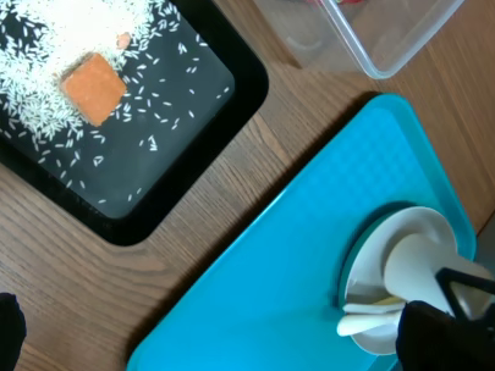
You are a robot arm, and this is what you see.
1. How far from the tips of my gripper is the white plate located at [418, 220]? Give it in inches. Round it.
17 inches in a straight line.
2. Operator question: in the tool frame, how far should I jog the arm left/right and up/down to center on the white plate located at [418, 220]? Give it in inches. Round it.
It's 10 inches right and 7 inches down.
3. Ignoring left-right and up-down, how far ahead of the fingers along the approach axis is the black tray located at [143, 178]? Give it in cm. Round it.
23 centimeters forward.
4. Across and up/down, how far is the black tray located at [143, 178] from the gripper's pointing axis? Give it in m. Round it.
You'd move 0.06 meters left and 0.08 meters down.
